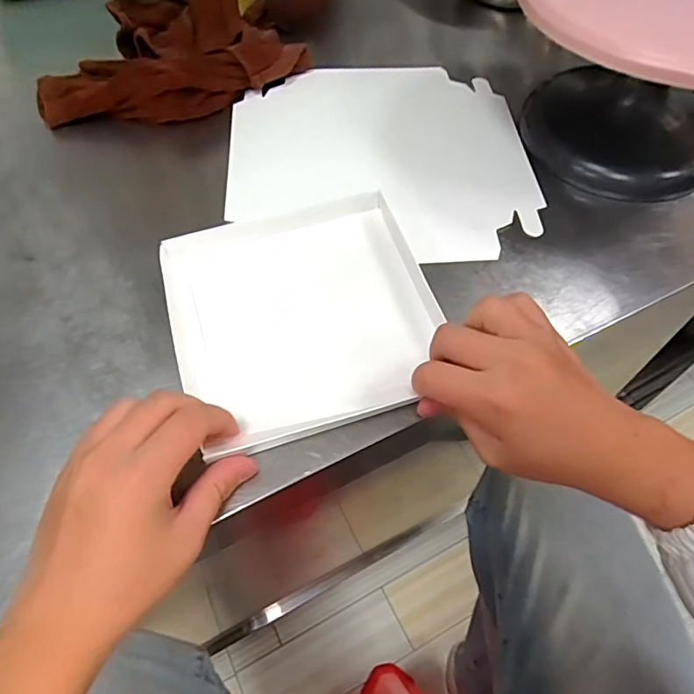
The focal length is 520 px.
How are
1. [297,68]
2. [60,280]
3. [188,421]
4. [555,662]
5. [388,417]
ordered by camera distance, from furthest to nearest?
[297,68] → [555,662] → [60,280] → [388,417] → [188,421]

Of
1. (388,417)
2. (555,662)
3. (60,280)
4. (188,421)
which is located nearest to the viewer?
(188,421)

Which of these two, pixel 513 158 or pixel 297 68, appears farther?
pixel 297 68

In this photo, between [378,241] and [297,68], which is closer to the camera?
[378,241]

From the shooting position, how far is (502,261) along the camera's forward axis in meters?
0.41

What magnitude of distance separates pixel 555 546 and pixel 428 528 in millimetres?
599

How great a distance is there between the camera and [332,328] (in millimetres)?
382

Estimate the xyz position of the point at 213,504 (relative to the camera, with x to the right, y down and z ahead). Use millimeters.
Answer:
(-75, 89, 292)

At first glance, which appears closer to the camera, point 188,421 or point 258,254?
point 188,421

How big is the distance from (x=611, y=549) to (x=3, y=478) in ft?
1.57

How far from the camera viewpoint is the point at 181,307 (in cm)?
37.6

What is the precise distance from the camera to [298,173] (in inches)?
18.35

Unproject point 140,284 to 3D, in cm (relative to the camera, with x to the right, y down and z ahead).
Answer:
(-15.9, -4.8, 39.9)

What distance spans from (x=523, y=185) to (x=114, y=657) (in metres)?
0.53

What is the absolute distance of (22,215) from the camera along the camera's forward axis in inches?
17.25

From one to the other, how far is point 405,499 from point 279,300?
0.79 meters

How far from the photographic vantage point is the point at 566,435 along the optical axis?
28.1cm

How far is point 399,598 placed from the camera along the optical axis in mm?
1024

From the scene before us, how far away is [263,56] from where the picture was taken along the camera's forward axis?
1.635 feet

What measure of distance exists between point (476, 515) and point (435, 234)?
0.32 m

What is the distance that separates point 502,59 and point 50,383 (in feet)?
2.16

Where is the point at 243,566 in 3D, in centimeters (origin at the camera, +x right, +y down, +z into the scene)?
(-20.8, 44.0, 103.9)

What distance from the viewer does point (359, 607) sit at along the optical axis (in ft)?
3.36
